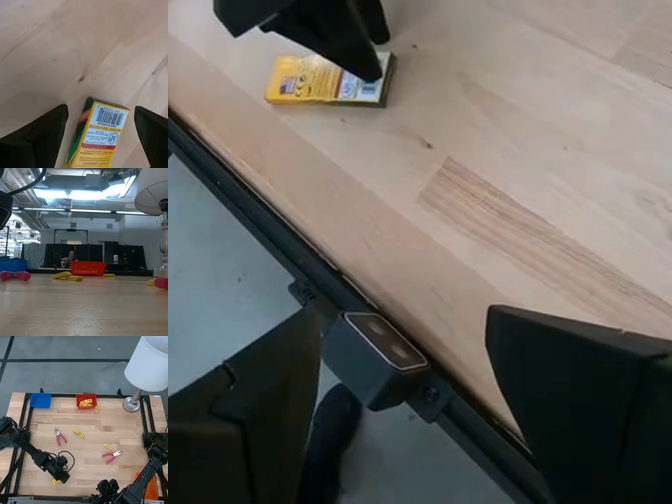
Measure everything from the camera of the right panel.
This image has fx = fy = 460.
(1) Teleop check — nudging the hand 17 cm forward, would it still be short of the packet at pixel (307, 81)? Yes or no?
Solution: Yes
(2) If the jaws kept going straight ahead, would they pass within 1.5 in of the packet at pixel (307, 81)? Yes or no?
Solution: No
